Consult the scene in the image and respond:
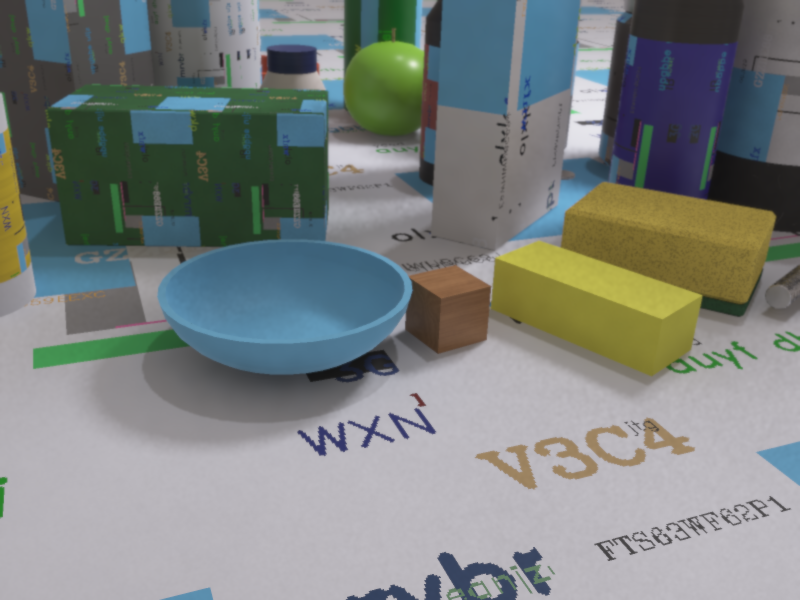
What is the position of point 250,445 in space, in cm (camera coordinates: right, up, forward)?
(-5.0, -4.9, 27.4)

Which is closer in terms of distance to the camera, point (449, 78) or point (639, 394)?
point (639, 394)

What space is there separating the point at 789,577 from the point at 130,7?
43.8 centimetres

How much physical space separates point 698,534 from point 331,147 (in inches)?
17.62

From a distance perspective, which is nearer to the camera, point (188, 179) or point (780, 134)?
point (188, 179)

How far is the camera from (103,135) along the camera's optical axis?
40.5cm

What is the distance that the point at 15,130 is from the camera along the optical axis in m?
0.482

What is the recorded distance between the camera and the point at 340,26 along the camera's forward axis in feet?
4.216

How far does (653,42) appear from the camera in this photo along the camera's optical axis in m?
0.434

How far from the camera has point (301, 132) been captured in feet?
1.341

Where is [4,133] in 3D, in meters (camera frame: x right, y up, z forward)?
(-0.163, 0.069, 0.339)

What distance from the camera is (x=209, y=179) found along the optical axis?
1.368ft

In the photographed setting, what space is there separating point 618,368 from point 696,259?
81 millimetres

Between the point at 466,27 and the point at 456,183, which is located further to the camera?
the point at 456,183

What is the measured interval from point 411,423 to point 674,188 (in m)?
0.249

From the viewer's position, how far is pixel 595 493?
0.843 feet

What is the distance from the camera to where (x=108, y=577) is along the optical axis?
0.218 meters
